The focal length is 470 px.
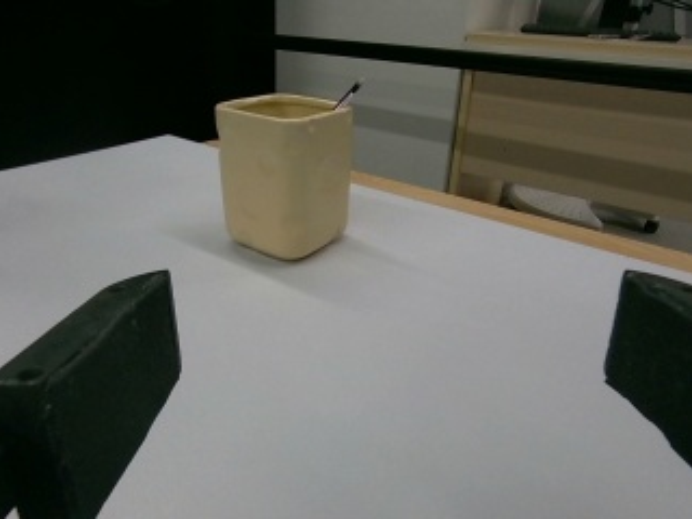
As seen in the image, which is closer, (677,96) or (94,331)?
(94,331)

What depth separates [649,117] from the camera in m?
1.214

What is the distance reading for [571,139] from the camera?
134.8 cm

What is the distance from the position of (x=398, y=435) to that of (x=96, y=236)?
30.7 cm

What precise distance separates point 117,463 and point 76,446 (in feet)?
0.037

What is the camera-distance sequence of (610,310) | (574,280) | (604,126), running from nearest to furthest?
1. (610,310)
2. (574,280)
3. (604,126)

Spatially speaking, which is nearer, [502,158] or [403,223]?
[403,223]

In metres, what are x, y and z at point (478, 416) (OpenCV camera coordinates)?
(0.066, 0.078, 0.231)

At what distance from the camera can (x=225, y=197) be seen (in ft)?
1.194

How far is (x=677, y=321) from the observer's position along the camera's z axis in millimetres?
78

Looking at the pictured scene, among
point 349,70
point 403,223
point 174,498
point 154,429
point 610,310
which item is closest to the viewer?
point 174,498

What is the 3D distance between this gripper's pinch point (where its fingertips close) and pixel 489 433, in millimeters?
146

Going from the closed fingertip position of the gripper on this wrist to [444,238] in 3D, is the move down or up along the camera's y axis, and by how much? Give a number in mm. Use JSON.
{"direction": "up", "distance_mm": 24}

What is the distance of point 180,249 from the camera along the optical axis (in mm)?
376

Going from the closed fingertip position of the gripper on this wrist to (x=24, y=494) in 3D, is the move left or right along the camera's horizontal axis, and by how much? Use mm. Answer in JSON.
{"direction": "left", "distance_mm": 51}

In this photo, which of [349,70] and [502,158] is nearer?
[502,158]

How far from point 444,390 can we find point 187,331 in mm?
154

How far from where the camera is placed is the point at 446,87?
1.460 metres

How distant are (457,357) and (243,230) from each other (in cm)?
19.1

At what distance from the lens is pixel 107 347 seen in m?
0.068

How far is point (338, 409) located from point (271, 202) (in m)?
0.163

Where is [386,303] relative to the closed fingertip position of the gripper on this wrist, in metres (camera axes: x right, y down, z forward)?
(0.017, 0.023, 0.204)

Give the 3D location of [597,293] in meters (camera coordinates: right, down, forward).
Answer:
(0.183, 0.024, 0.338)

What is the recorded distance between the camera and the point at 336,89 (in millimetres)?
1679

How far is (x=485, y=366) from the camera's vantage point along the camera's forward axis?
26.4 cm

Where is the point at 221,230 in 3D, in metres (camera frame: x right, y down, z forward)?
(-0.108, -0.025, 0.411)

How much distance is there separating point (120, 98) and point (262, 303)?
102.4 cm
